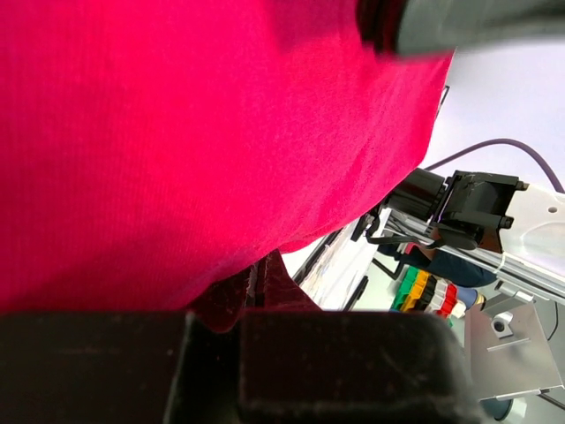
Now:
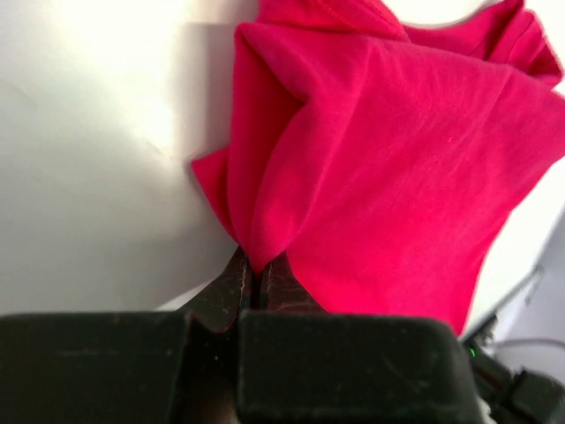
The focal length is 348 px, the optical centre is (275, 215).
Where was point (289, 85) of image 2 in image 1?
out of view
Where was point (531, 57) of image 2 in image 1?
out of view
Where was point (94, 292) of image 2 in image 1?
out of view
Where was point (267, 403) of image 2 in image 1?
on the gripper
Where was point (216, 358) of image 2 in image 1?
on the gripper
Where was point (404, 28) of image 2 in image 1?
out of view
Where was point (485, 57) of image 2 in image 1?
out of view
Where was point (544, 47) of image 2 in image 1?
out of view
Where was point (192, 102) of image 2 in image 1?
out of view
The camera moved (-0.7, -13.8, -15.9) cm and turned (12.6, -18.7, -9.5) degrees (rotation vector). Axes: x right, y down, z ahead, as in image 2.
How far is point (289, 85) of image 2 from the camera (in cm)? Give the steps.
In image 1: out of view, so can't triangulate
Depth by eye: about 12.2 cm
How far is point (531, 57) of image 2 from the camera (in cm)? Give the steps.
In image 1: out of view, so can't triangulate
Depth by eye: about 22.6 cm
